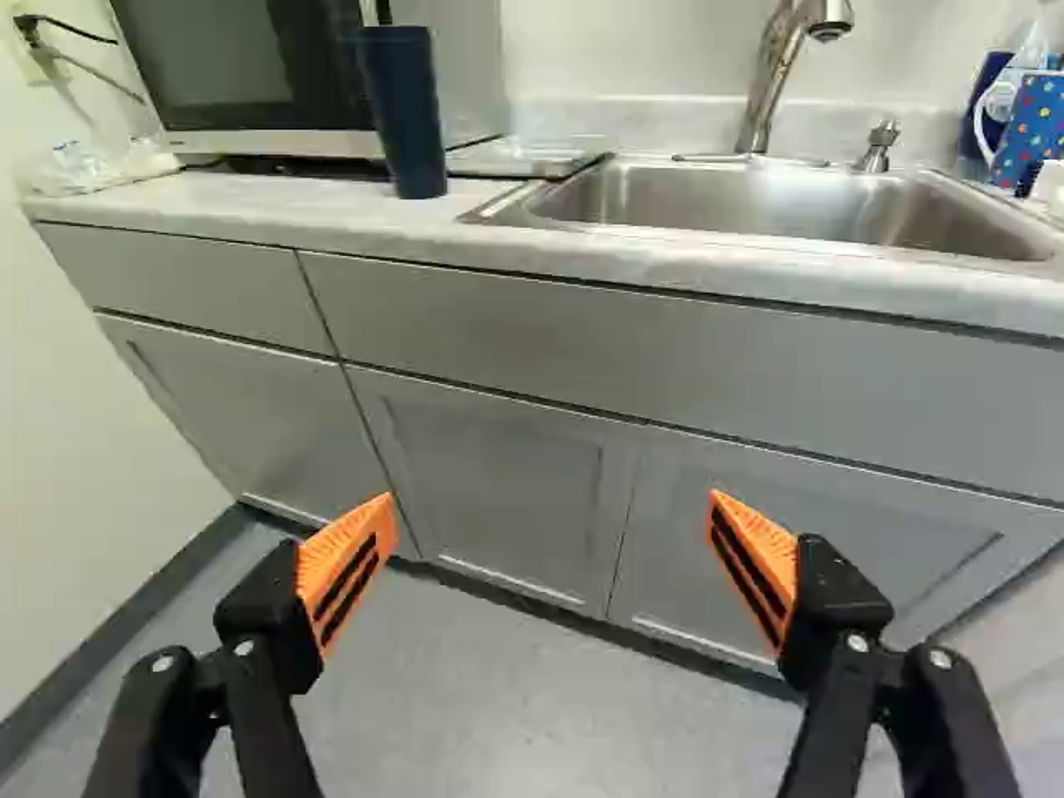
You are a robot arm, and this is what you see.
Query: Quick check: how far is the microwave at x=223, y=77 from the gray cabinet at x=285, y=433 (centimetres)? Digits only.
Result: 59.4
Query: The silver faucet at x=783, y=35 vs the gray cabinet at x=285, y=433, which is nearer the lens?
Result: silver faucet
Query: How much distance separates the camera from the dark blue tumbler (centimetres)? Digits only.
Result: 42.6
